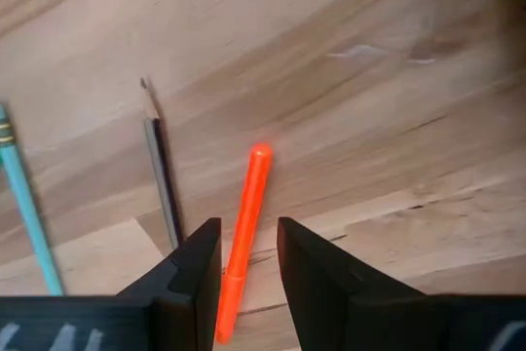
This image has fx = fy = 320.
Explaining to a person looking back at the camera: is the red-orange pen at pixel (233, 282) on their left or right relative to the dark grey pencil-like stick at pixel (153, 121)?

left

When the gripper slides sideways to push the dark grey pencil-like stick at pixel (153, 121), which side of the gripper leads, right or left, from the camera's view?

left

